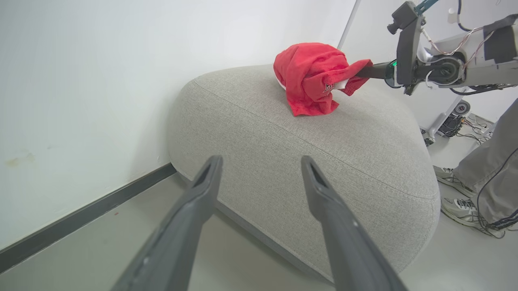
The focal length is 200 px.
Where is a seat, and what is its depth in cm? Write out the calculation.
Position in the image: (364, 141)
Opposite edges: (195, 78), (429, 240)
Size in pixels = √((429 - 195)² + (240 - 78)²) = 285 px
Real size ≈ 50.1 cm
Depth = focal length · real size / size in pixels = 200 · 50.1 / 285 = 35.2 cm
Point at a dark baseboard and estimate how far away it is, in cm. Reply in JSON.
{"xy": [81, 218], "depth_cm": 40.1}
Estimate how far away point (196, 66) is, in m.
0.467
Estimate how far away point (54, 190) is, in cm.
33.4
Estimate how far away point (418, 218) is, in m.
0.278
